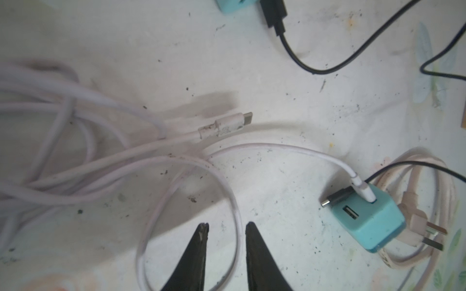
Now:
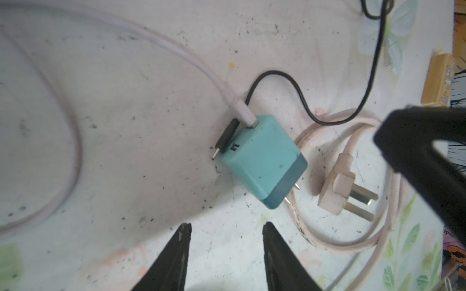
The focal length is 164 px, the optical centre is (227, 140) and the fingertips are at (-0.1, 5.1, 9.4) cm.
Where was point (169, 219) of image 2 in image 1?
[296, 265]
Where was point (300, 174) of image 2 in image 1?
[399, 233]
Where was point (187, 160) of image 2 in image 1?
[305, 222]
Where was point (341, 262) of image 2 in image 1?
[403, 273]
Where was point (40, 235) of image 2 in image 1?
out of view
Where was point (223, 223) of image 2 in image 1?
[326, 261]
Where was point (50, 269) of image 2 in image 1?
out of view
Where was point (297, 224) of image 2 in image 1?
[382, 254]
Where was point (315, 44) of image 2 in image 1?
[383, 109]
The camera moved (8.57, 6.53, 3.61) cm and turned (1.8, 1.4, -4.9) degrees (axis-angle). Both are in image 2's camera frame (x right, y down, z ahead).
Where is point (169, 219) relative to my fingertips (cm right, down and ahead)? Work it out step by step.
In image 1: (296, 265)
Lens distortion: small
With the camera's turn undone = (296, 265) rotated by (-1.8, -1.4, 4.9) degrees = (282, 278)
Disparity in x = 282 - 169 = 113 px
Pixels from centre = 282 - 227 = 55 px
Depth = (focal length * move right - pixels from centre * move ahead) / disparity = (164 * 8.57 - 55 * 3.61) / 113 = (1405.48 - 198.55) / 113 = 1206.93 / 113 = 10.7 cm
Right of the camera: about -3.8 cm
Down from the camera: about 4.8 cm
From the fingertips = (right, down, depth) - fingertips = (-3.8, 4.8, 10.7) - (-0.1, 5.1, 9.4) = (-3.7, -0.3, 1.3) cm
Between the fingers? maybe
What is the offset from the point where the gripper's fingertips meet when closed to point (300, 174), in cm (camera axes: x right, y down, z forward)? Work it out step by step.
In image 1: (399, 233)
Lens distortion: small
With the camera's turn undone = (399, 233) rotated by (-1.8, -1.4, 4.9) degrees = (385, 252)
Disparity in x = 385 - 300 = 85 px
Pixels from centre = 385 - 227 = 158 px
Depth = (focal length * move right - pixels from centre * move ahead) / disparity = (164 * 8.57 - 158 * 3.61) / 85 = (1405.48 - 570.38) / 85 = 835.1 / 85 = 9.8 cm
Right of the camera = (x - centre x) * depth / focal length = (300 - 227) * 9.8 / 164 = 4.4 cm
Down from the camera = (y - centre y) * depth / focal length = (174 - 140) * 9.8 / 164 = 2.0 cm
From the fingertips = (right, down, depth) - fingertips = (4.4, 2.0, 9.8) - (-0.1, 5.1, 9.4) = (4.5, -3.1, 0.4) cm
Between the fingers? no
